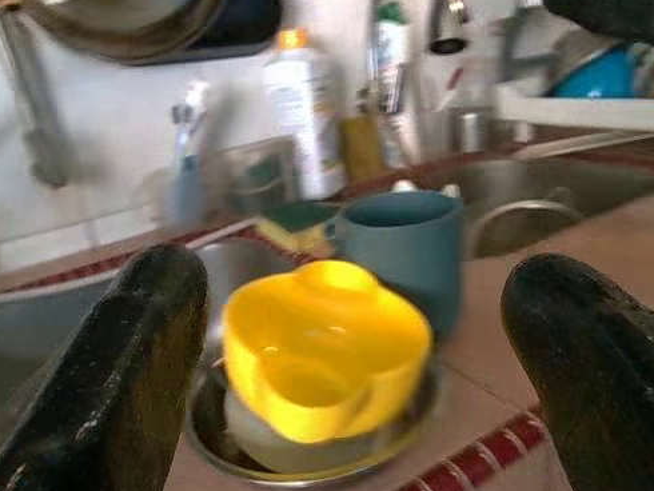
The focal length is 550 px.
**Question:** Give the depth of the shallow steel bowl near (x=282, y=479) relative to the camera.
1: 265 millimetres 2: 91 millimetres 3: 155 millimetres
**Answer:** 1

**Question:** The sponge near (x=292, y=224) is how far from the camera?
1: 1027 millimetres 2: 604 millimetres 3: 1747 millimetres
**Answer:** 2

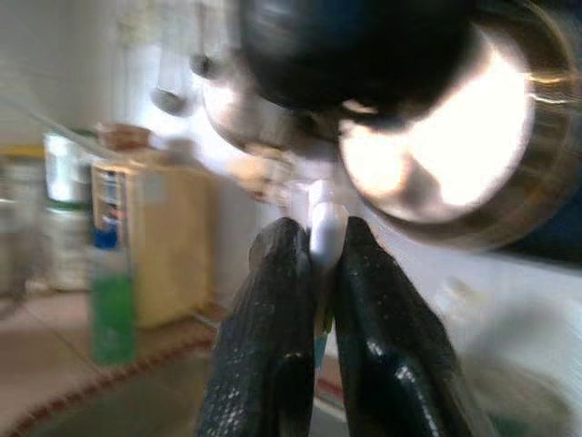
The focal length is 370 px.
**Question:** Give the depth of the yellowish box near (x=168, y=241) relative to the camera.
1: 639 millimetres 2: 421 millimetres
**Answer:** 1

**Question:** The thin white utensil near (x=325, y=228) is how far from the camera?
1: 21 millimetres 2: 41 millimetres 3: 11 millimetres 4: 78 millimetres
**Answer:** 4

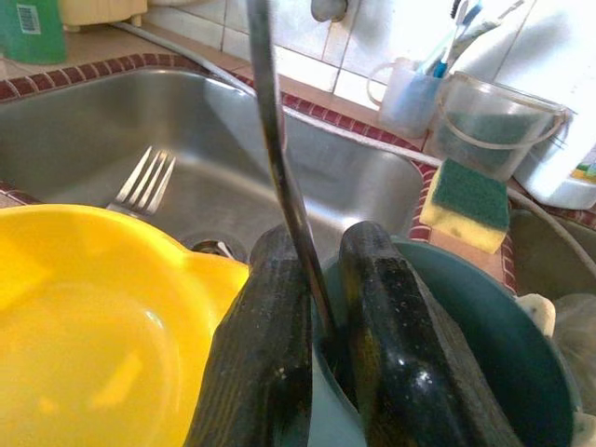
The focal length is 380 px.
**Question:** Give the depth of the spot at pixel (x=23, y=78) relative to the camera.
1: 863 millimetres 2: 570 millimetres 3: 377 millimetres 4: 249 millimetres
**Answer:** 3

**Question:** The spot at pixel (x=92, y=330) is how far from the camera?
1: 149 millimetres 2: 225 millimetres 3: 339 millimetres 4: 99 millimetres
**Answer:** 1

